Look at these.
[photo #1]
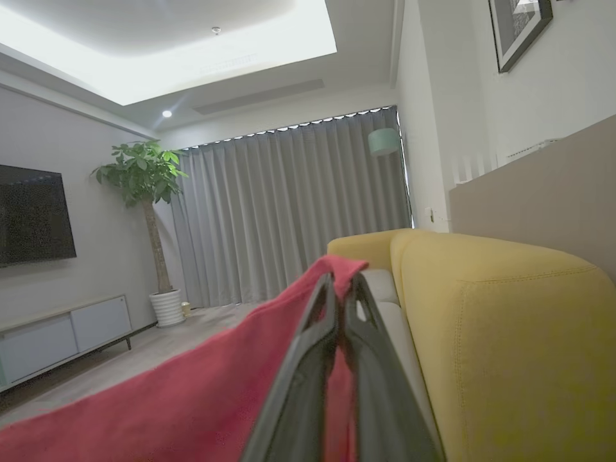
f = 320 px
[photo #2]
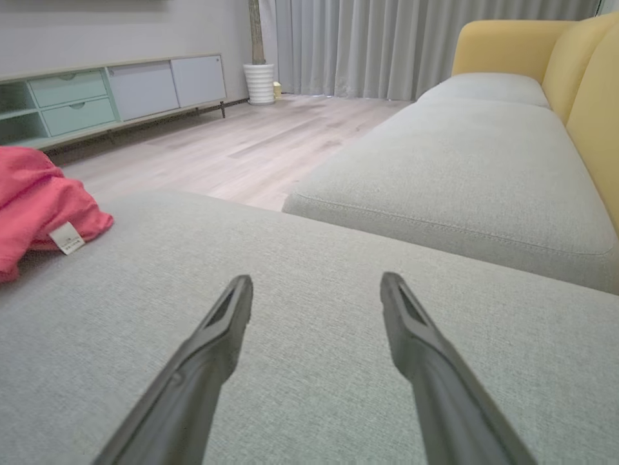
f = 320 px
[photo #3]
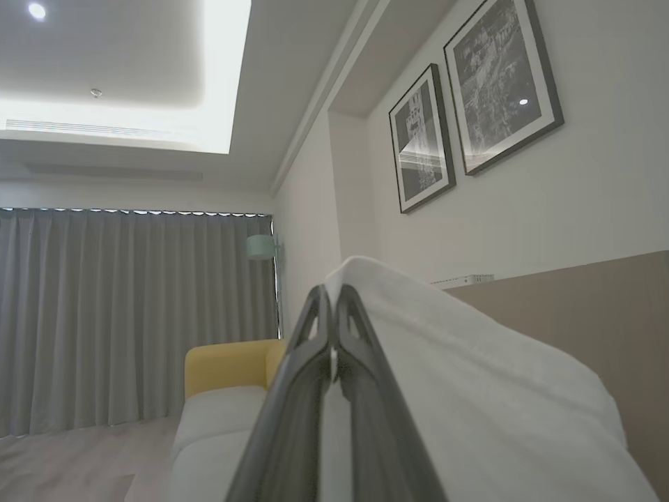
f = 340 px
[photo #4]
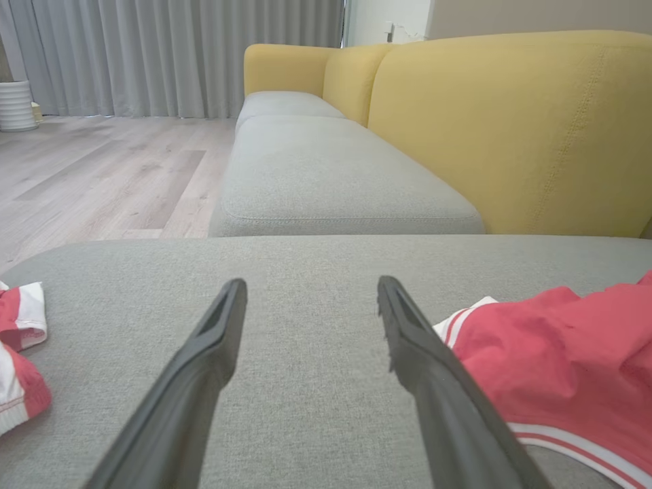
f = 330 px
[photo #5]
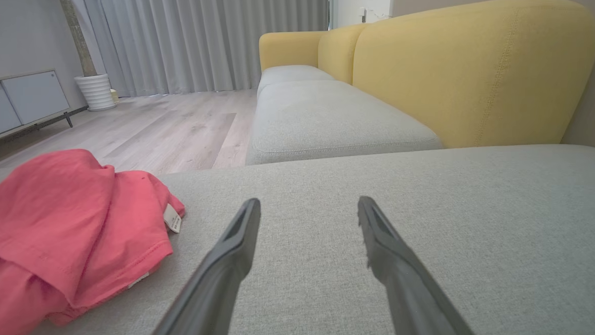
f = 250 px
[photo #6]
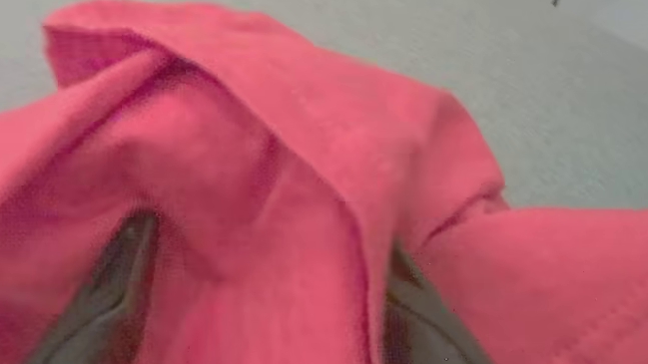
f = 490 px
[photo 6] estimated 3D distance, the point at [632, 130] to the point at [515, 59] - 0.1m
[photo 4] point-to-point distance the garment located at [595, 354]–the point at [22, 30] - 4.5m
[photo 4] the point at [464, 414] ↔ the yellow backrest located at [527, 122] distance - 0.8m
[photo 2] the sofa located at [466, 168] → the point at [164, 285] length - 0.6m
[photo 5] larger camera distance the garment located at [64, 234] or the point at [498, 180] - the point at [498, 180]
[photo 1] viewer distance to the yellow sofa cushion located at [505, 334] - 0.5m
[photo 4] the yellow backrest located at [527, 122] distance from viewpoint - 0.7m
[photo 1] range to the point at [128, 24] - 2.8m
